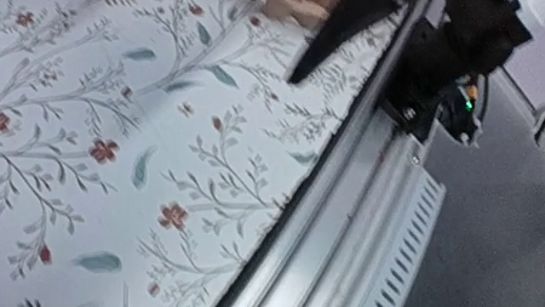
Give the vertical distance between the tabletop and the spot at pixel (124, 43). 0 inches
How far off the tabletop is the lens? 10 inches
